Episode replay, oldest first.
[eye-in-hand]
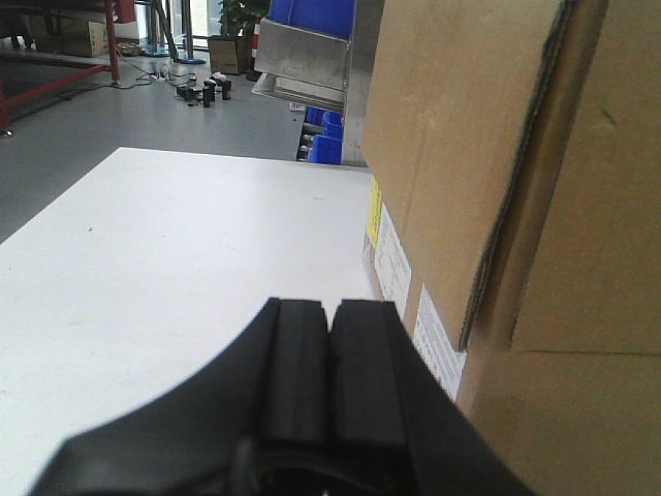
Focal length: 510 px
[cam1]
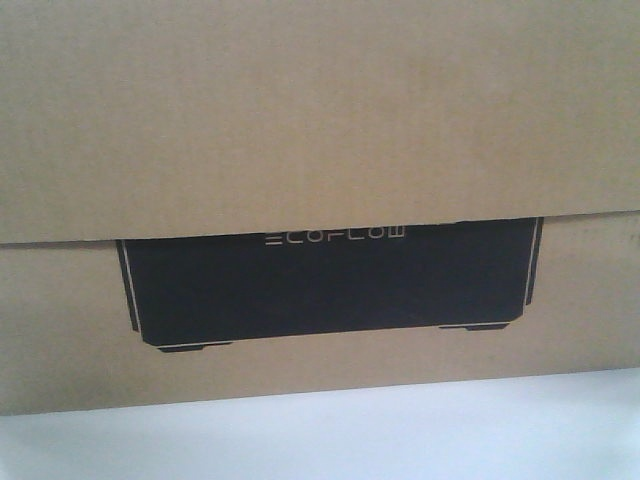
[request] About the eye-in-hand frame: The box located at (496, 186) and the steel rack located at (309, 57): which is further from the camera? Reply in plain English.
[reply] Ranking the box located at (496, 186) and the steel rack located at (309, 57) by depth, the farther comes out as the steel rack.
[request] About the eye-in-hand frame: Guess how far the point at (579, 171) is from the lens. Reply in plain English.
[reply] Measured from the camera, the point at (579, 171) is 16.2 cm away.
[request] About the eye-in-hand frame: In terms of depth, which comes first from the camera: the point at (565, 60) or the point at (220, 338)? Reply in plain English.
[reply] Between the point at (565, 60) and the point at (220, 338), the one more in the foreground is the point at (565, 60).
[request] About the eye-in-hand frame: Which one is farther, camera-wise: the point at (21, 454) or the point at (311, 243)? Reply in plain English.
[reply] Out of the point at (21, 454) and the point at (311, 243), the one further from the camera is the point at (311, 243).
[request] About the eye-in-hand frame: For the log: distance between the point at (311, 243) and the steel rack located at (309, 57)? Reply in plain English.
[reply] The distance from the point at (311, 243) to the steel rack located at (309, 57) is 31.9 cm.
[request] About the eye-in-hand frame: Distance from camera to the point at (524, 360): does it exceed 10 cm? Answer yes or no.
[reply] yes
